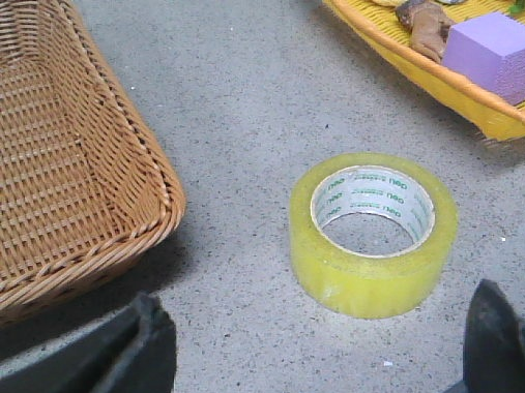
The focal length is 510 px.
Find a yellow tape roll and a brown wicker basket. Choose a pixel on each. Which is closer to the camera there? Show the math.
Yellow tape roll: pixel (369, 286), depth ~ 30.4 cm
Brown wicker basket: pixel (93, 195), depth ~ 37.1 cm
Depths: 30.4 < 37.1
Closer: yellow tape roll
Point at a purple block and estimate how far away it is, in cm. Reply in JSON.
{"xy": [493, 49], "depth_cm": 40.7}
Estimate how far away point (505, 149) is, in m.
0.45
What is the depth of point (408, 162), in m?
0.36
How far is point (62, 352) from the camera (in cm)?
8.1
